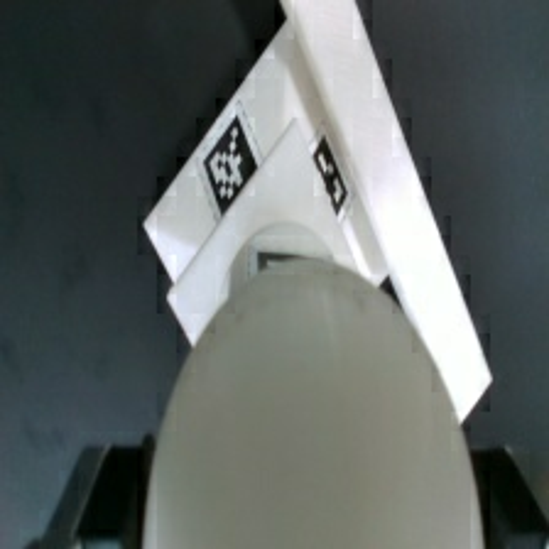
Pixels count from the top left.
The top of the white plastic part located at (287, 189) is 6.1 cm above the work surface.
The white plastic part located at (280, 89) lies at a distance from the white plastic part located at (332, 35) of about 3.0 cm.
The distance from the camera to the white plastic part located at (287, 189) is 13.5 cm.
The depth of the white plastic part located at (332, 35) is 15.7 cm.
